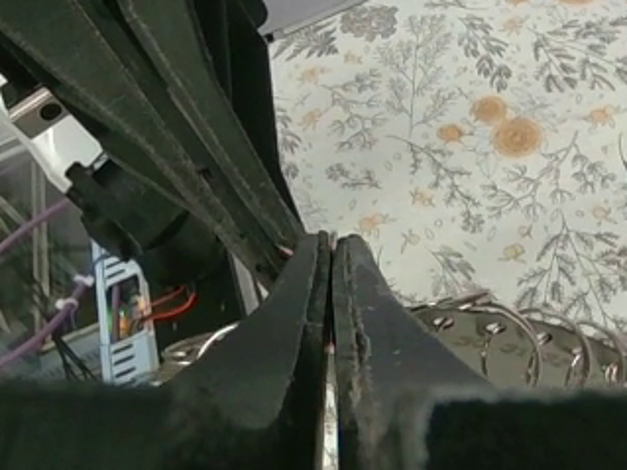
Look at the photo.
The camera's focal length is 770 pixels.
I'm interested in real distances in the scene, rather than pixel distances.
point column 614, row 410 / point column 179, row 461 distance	19 mm.
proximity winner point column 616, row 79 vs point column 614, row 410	Point column 614, row 410.
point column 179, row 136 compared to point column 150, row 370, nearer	Point column 179, row 136.
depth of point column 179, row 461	34 mm.
